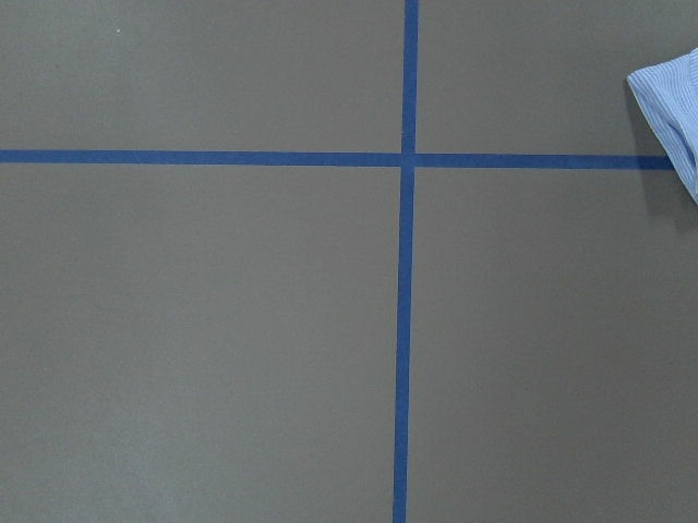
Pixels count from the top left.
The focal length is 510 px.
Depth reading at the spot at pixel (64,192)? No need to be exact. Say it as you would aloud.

thirty-eight centimetres

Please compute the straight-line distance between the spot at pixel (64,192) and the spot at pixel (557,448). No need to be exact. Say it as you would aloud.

forty-two centimetres

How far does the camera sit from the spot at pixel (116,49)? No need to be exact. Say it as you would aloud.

thirty-eight centimetres

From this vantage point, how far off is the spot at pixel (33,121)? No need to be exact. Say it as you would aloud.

thirty-eight centimetres

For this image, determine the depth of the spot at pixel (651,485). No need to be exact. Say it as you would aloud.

thirty-seven centimetres

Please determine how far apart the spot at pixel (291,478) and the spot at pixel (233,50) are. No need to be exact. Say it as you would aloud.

thirty-two centimetres

